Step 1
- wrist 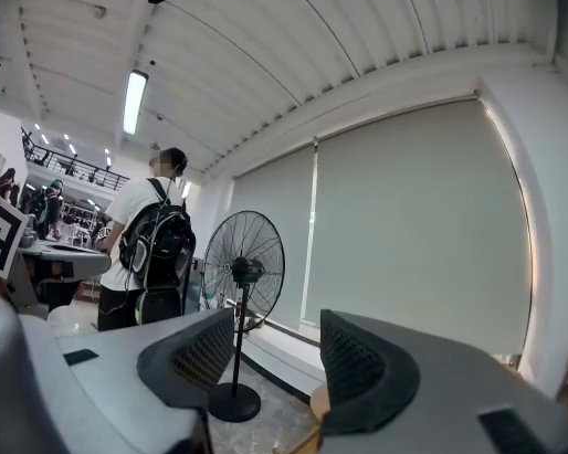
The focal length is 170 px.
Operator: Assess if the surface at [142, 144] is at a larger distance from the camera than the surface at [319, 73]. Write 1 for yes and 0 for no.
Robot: 1
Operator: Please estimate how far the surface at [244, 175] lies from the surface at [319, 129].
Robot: Approximately 1.53 m.
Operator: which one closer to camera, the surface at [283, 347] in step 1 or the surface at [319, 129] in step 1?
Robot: The surface at [283, 347] in step 1.
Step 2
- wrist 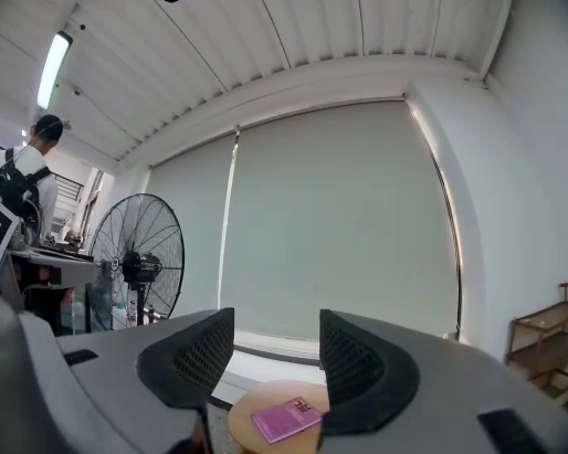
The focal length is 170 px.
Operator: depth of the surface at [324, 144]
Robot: Approximately 1.31 m.
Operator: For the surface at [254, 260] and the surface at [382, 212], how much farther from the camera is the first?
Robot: Approximately 0.18 m.
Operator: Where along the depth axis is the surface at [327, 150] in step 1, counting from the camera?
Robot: Approximately 1.72 m.
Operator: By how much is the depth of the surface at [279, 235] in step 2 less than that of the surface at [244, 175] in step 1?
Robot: 1.56 m.
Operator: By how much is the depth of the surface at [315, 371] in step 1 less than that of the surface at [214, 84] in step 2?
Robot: 0.40 m.
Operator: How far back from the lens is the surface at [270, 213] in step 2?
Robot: Approximately 1.29 m.
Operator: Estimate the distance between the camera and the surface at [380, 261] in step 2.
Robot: Approximately 0.98 m.
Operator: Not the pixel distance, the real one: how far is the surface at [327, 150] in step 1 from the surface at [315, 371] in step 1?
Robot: Approximately 2.05 m.
